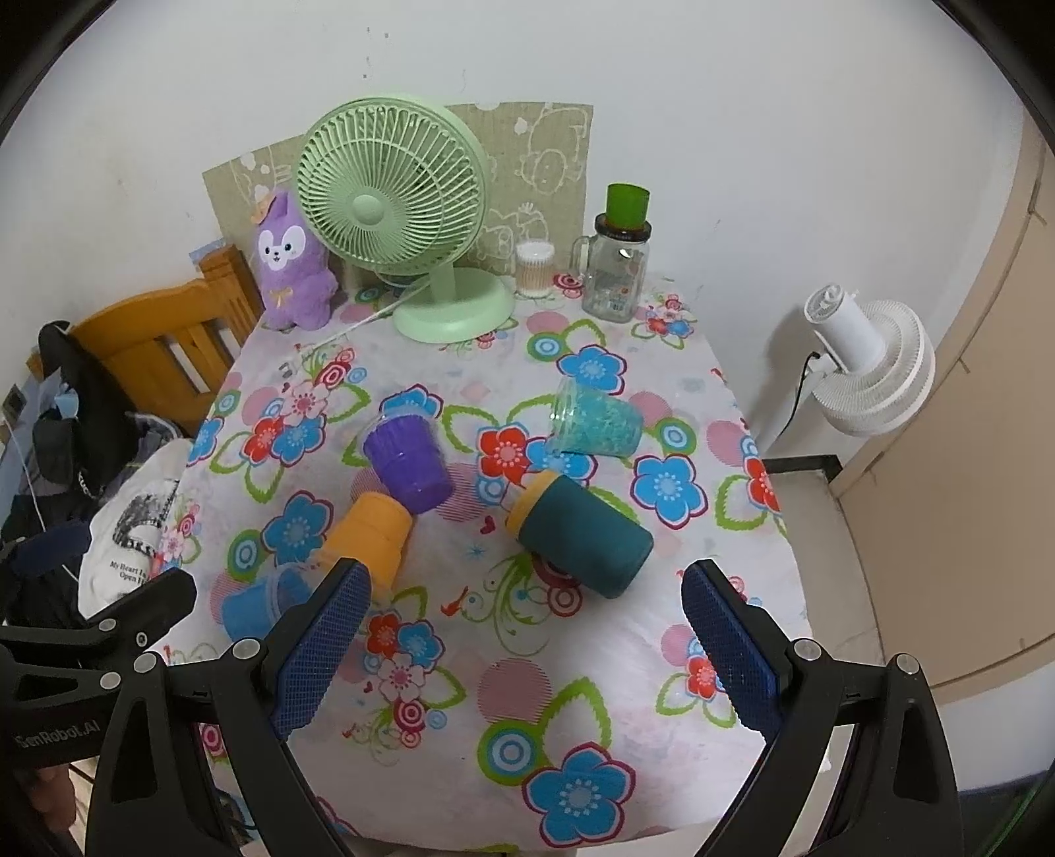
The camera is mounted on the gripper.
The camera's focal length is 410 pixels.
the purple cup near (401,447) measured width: 6.0 cm
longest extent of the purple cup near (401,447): 9.3 cm
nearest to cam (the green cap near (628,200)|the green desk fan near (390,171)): The green desk fan
